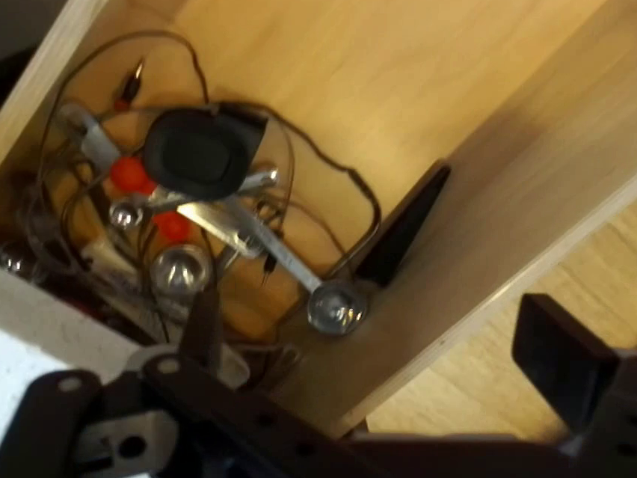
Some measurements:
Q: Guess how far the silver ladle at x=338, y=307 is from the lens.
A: ~37.5 centimetres.
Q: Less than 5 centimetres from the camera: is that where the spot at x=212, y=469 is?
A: No.
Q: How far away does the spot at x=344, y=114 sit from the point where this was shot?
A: ~32.5 centimetres.
